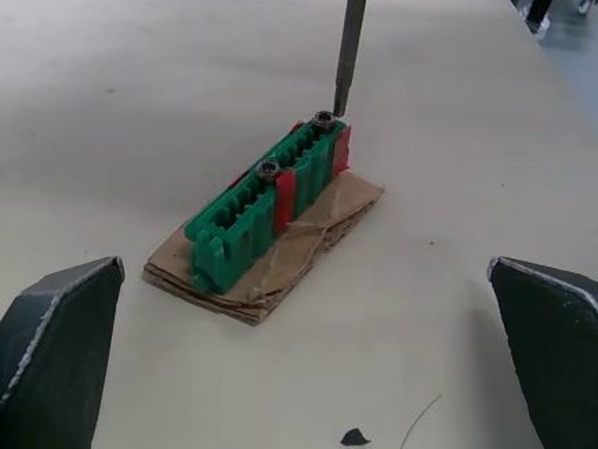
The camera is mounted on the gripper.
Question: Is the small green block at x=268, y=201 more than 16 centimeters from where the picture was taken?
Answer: No

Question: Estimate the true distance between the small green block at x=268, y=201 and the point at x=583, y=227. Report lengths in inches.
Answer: 3 inches

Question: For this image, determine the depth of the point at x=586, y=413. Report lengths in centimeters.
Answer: 7 centimeters

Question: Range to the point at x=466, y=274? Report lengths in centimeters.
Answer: 12 centimeters

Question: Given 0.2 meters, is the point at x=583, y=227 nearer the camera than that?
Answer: Yes

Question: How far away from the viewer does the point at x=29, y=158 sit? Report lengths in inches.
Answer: 5 inches

